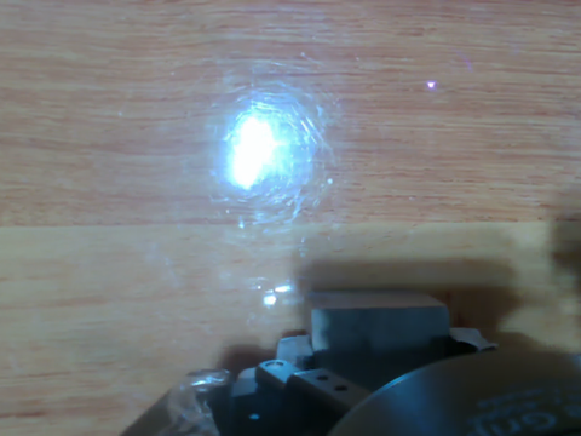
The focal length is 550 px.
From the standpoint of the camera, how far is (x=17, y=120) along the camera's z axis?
9.43 inches

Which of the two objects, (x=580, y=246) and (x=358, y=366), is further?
(x=580, y=246)

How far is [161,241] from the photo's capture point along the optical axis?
24.1 cm

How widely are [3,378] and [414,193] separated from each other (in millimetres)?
199

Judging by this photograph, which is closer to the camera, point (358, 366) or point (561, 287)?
point (358, 366)

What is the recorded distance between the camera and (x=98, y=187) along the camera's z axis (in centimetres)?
24.0

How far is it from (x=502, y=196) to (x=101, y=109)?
18.1cm

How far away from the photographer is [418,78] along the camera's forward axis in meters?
0.242

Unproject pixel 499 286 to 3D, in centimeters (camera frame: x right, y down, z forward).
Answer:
(9.2, 3.0, 24.4)

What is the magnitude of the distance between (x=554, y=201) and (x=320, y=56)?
12.1 cm

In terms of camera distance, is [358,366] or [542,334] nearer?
[358,366]

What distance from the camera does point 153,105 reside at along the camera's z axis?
24.0 centimetres

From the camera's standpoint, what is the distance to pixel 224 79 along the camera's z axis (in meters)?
0.240

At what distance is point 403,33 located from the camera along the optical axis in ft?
0.792

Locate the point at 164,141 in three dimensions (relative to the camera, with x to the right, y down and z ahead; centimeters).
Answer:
(-5.6, -3.4, 24.0)

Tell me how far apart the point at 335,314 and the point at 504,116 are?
5.01 inches

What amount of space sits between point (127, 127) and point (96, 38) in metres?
0.041

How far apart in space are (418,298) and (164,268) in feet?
0.364

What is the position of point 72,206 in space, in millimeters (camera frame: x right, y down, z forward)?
(-96, -5, 240)

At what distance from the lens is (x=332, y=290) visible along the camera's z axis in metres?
0.242

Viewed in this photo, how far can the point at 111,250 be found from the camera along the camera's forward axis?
241mm
